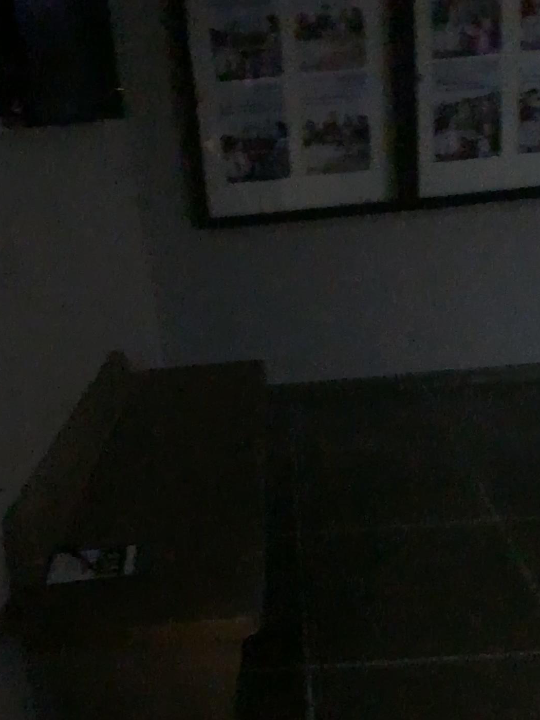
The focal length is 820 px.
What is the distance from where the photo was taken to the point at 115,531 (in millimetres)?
1963

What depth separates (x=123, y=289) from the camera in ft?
11.1

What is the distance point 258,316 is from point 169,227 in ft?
1.96

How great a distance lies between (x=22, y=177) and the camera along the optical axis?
2.23 m

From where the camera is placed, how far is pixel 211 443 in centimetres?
243

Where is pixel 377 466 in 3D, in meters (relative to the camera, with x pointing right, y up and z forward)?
(0.43, -0.42, 3.23)

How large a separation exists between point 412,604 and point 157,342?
2060mm

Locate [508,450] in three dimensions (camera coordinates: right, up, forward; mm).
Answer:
(951, -363, 3249)

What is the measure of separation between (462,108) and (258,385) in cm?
170

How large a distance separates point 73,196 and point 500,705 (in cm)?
201

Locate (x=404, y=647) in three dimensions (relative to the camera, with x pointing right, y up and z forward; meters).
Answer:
(0.36, -0.77, 2.16)

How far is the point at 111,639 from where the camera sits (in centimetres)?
163

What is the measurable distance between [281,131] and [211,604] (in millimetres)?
2577

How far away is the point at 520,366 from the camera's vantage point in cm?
406

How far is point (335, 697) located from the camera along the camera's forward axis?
78.8 inches

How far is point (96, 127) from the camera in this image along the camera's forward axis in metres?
3.21

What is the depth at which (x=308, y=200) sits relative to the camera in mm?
3814

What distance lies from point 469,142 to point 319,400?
138 centimetres
